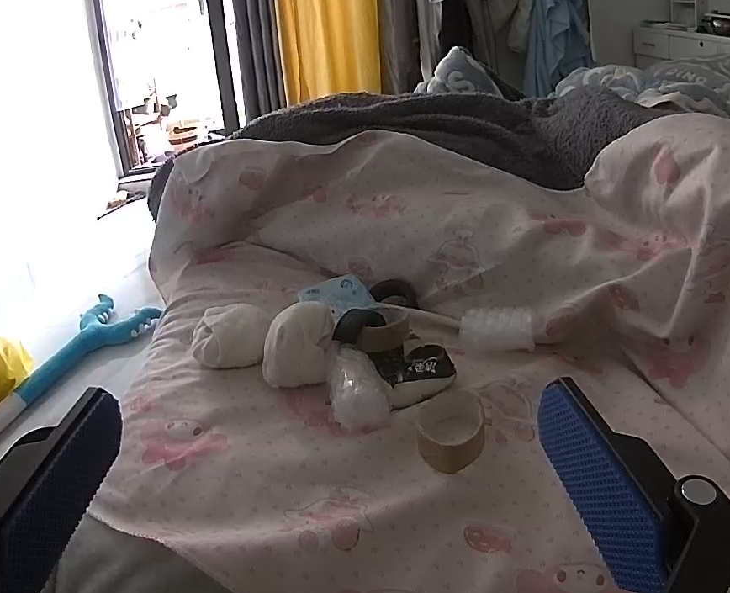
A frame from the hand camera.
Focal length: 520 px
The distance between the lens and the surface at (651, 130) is 33.3 cm.
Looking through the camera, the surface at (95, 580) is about 24.6 cm away.
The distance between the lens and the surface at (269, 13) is 186.0 cm.
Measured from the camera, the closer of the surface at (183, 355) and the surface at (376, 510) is the surface at (376, 510).
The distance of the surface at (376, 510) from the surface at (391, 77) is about 210.2 cm.
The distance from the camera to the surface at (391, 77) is 208.0 cm.
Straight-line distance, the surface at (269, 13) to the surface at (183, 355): 188.0 cm.
